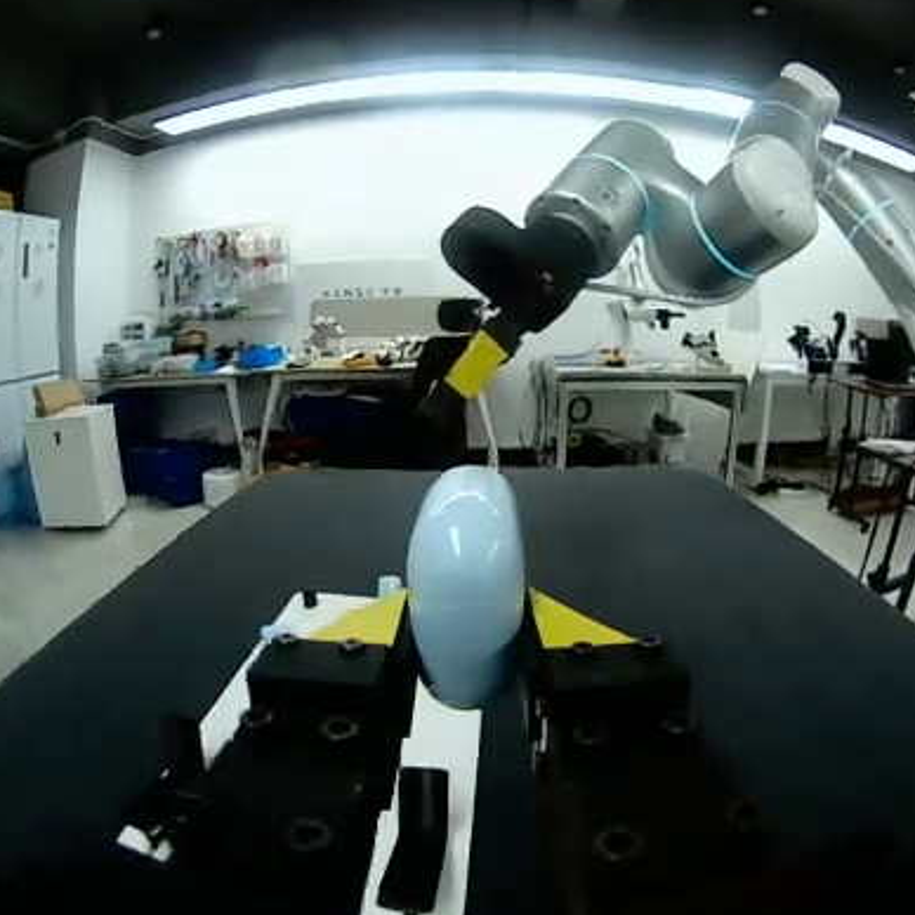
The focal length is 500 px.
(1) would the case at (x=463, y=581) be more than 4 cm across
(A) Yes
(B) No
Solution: B
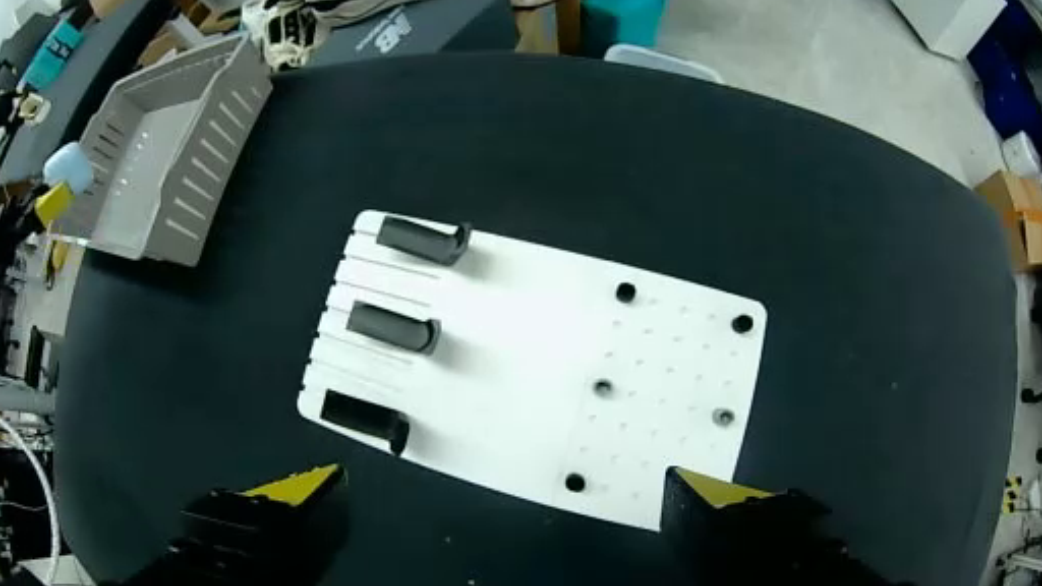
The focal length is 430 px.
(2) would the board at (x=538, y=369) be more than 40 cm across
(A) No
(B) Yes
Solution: A
